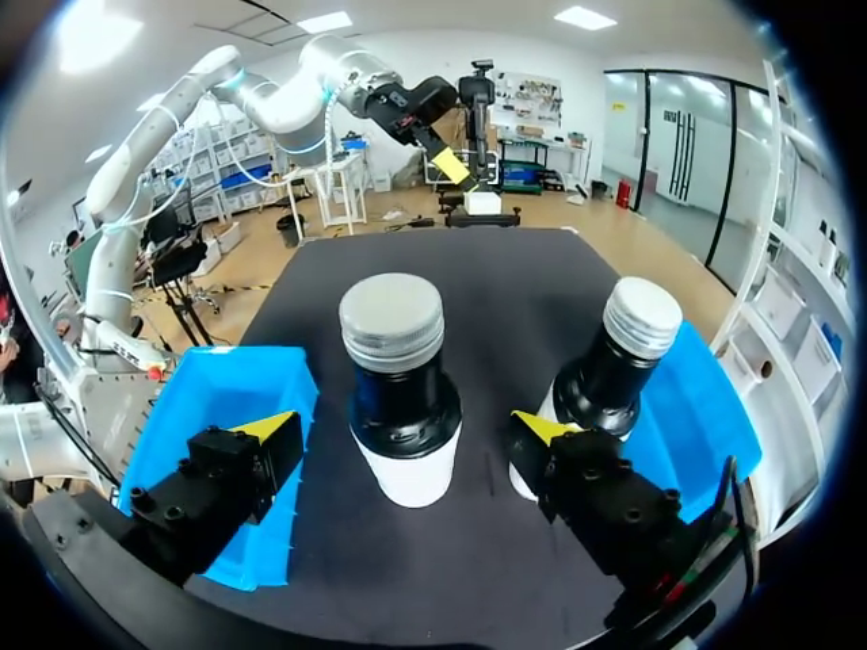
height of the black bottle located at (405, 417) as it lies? 19.6 centimeters.
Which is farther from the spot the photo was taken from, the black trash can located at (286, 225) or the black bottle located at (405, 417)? The black trash can.
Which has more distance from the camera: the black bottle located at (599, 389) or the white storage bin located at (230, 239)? The white storage bin.
